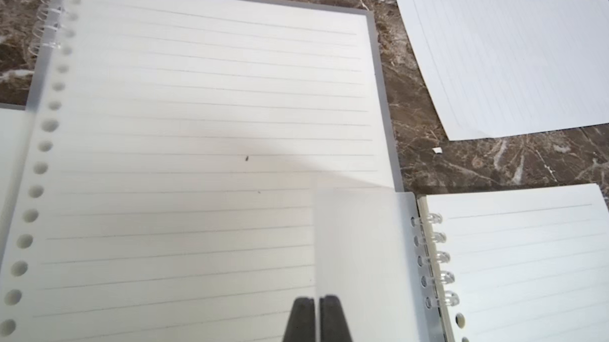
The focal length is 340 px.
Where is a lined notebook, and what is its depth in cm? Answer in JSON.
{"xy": [208, 99], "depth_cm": 18.2}
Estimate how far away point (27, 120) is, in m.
0.154
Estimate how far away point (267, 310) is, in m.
0.153
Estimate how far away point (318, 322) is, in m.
0.083
